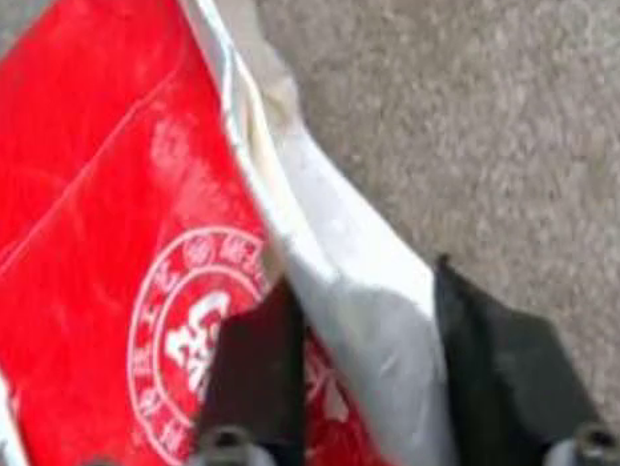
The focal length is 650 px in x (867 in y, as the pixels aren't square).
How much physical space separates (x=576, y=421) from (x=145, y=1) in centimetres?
11.5

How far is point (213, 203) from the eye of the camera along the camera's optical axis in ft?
0.46

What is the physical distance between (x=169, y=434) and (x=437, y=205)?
3.04 inches

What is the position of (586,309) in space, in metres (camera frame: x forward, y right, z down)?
(0.145, 0.062, 0.013)

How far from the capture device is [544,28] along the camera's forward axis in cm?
17.7

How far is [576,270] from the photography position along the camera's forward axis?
149 millimetres

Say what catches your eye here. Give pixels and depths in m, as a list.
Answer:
- packet (116, 237): 0.145 m

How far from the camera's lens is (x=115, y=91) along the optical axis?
15.1cm

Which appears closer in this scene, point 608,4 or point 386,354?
point 386,354

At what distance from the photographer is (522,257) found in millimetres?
153

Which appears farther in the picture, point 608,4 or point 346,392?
point 608,4

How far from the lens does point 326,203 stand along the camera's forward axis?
0.412ft

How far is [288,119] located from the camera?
0.13 meters

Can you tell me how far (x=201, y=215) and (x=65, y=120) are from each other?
0.134ft

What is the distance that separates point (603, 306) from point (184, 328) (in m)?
0.09

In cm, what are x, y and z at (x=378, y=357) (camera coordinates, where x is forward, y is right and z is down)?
(11.2, 1.2, 1.6)

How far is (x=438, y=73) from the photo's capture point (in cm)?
17.8

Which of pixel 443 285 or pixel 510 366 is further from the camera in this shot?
pixel 443 285
